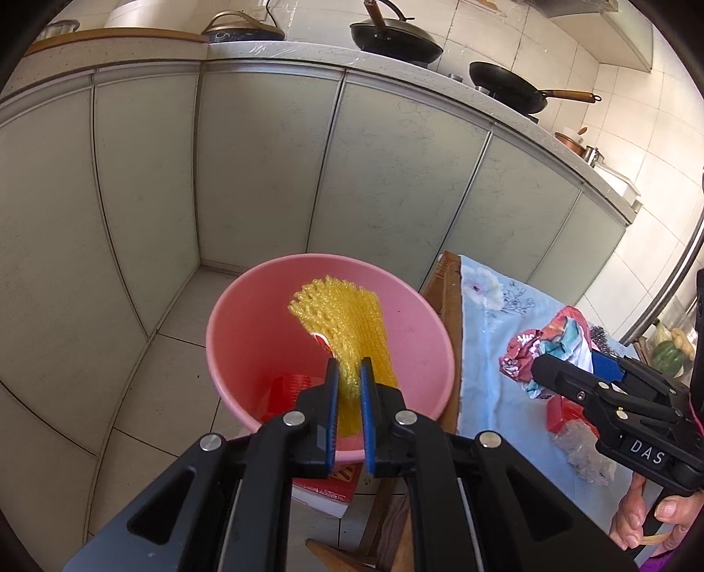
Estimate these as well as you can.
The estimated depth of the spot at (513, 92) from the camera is 57 cm.
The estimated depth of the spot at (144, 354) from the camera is 60 cm.
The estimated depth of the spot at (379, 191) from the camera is 68 cm.
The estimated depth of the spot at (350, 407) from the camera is 11 cm.
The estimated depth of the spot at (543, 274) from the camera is 83 cm.
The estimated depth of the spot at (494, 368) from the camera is 26 cm.
